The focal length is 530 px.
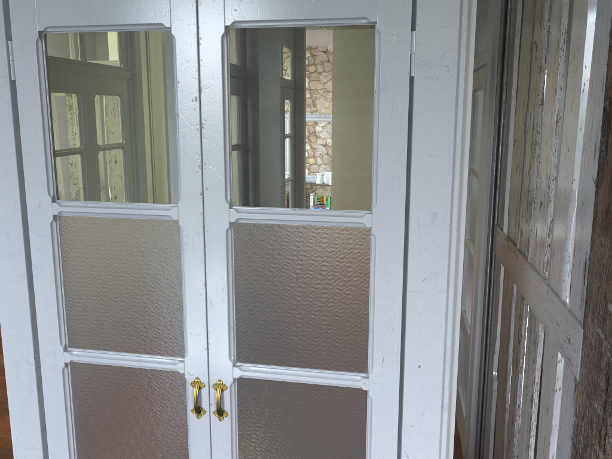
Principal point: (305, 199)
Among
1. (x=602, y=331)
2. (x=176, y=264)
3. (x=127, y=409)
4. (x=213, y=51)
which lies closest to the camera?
(x=602, y=331)

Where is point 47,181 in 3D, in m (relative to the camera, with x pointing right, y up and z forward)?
(-0.70, 0.05, 1.43)

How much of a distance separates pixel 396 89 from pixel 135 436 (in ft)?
3.99

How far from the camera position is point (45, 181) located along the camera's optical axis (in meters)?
1.43

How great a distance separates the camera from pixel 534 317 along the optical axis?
5.17 feet

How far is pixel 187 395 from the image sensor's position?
4.83 feet

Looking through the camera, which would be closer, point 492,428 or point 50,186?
point 50,186

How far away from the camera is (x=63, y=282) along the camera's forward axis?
149cm

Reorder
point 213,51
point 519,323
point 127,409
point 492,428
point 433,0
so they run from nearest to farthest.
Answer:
point 433,0, point 213,51, point 127,409, point 519,323, point 492,428

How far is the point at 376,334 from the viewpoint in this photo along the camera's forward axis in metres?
1.34

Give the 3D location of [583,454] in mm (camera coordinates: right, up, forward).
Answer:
(587, -538, 1119)

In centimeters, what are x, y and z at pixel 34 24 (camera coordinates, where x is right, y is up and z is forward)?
(-70, 45, 136)

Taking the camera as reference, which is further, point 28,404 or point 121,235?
point 28,404

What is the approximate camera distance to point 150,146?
1376 mm

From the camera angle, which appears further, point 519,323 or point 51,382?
point 519,323

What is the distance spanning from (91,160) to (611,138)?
123cm

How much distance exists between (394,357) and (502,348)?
35.1 inches

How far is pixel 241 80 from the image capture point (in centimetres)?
131

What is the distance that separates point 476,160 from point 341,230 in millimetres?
1749

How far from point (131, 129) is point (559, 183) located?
1121mm

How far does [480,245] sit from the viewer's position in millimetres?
2501

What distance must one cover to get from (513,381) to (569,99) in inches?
40.3

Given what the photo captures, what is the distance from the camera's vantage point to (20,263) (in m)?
1.47
